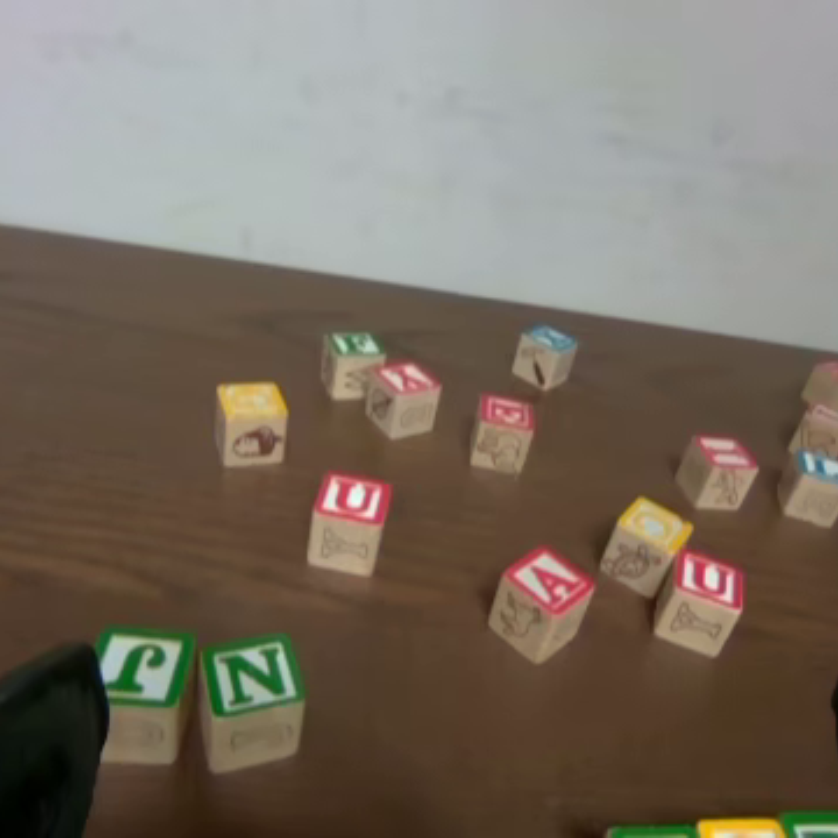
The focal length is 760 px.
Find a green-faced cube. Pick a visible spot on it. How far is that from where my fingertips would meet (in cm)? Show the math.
Where the fingertips would meet: at (455, 687), depth ≈ 9.5 cm
Green-faced cube: at (145, 655), depth ≈ 24.3 cm
Forward = object depth - fingertip depth = 24.3 - 9.5 = 14.8 cm
Right of the fingertips ≈ -10.2 cm
Down from the fingertips ≈ 4.2 cm
Distance = √(forward² + right² + down²) = √(14.8² + (-10.2)² + 4.2²) = 18.5 cm
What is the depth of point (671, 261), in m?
0.626
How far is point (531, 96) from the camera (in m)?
0.547
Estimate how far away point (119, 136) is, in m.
0.537
